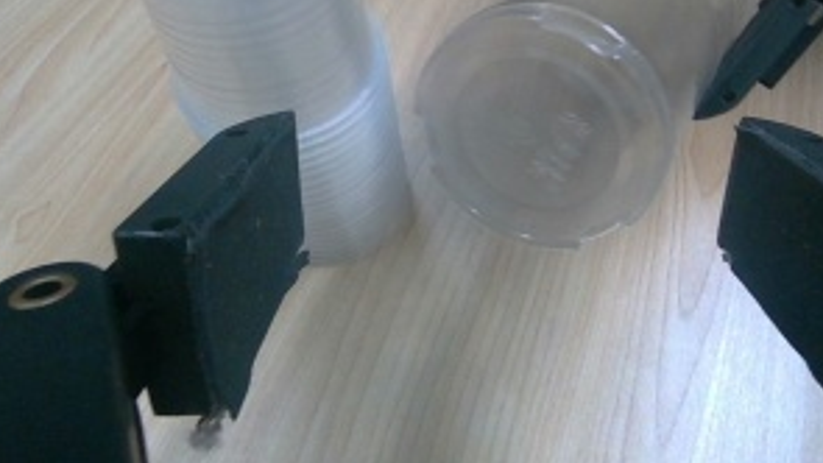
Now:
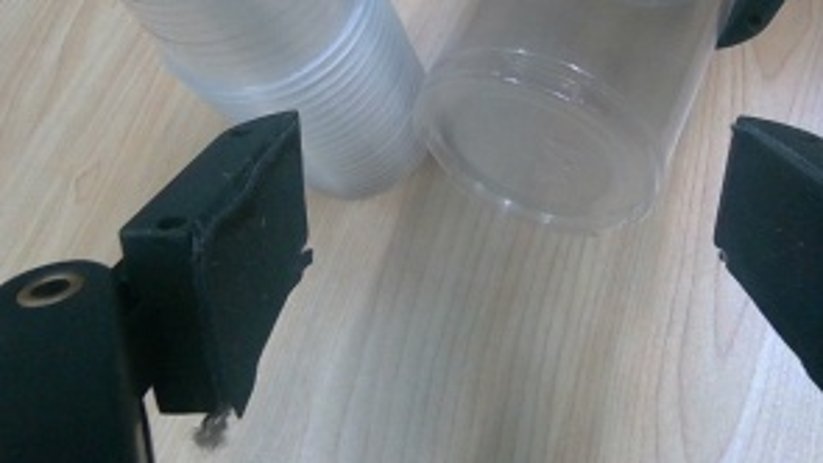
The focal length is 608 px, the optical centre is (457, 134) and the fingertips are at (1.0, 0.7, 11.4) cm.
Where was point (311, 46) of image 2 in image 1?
[317, 113]
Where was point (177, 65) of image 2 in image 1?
[184, 101]
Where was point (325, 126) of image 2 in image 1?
[312, 188]
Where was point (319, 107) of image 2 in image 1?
[311, 169]
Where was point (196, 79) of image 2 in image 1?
[199, 118]
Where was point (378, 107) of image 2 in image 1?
[359, 182]
